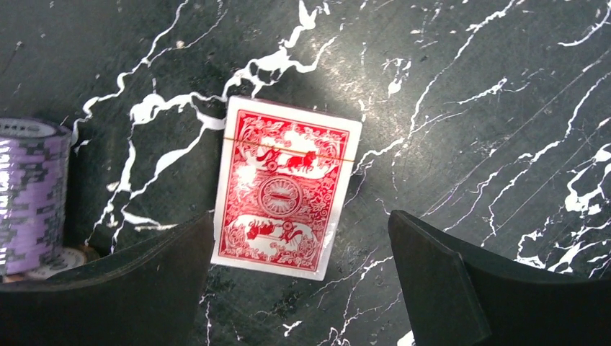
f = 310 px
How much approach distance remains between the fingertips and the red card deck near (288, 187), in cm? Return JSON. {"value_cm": 1.7}
